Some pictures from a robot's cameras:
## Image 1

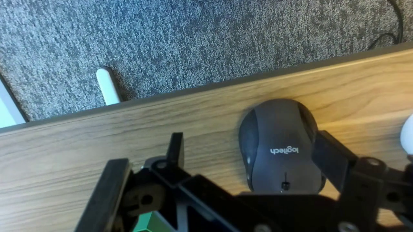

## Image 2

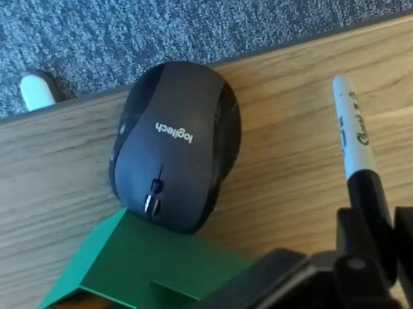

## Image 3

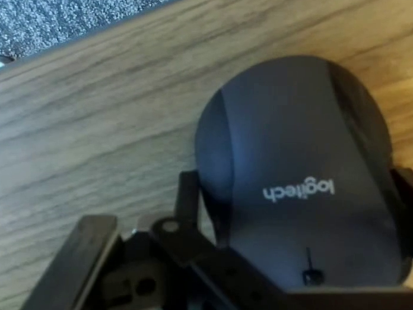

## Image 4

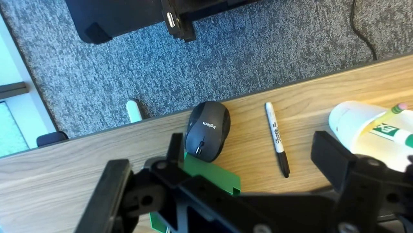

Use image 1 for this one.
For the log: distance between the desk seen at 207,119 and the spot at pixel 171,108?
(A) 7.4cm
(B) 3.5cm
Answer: (B) 3.5cm
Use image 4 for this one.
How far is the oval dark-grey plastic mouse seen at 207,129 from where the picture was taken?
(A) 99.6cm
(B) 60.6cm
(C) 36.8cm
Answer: (C) 36.8cm
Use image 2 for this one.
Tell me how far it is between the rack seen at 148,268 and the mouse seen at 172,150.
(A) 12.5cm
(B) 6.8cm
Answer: (B) 6.8cm
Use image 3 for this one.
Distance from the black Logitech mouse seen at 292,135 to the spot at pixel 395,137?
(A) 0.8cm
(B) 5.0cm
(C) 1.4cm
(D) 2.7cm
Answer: (B) 5.0cm
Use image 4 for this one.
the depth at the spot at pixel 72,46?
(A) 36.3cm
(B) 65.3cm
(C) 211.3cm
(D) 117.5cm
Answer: (D) 117.5cm
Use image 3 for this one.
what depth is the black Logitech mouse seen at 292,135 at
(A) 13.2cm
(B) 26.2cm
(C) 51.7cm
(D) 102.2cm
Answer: (A) 13.2cm
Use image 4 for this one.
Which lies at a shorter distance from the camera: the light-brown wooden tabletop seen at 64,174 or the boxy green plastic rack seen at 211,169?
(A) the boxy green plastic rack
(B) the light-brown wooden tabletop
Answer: (A) the boxy green plastic rack
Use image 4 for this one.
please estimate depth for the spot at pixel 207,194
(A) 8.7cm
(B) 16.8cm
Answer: (A) 8.7cm
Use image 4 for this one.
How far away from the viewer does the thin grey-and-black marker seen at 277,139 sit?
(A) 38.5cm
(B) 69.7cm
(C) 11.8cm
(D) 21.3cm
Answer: (A) 38.5cm
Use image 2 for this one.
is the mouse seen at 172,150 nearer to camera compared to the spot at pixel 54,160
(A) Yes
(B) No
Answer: (A) Yes
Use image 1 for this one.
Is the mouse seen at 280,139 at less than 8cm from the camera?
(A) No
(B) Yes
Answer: (A) No
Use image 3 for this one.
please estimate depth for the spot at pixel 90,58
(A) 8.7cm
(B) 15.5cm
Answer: (B) 15.5cm
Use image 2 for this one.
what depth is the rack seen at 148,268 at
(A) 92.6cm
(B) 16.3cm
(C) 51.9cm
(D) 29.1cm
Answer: (D) 29.1cm
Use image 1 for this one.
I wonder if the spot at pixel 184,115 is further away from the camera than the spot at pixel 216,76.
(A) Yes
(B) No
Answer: (B) No
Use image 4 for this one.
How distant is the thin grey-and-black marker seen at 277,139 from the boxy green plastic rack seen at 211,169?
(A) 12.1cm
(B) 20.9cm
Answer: (A) 12.1cm
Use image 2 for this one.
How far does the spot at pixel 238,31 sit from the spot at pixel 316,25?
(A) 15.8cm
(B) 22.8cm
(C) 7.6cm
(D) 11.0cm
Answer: (A) 15.8cm
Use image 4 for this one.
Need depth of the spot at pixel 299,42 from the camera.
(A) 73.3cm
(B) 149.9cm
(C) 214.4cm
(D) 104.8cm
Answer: (D) 104.8cm
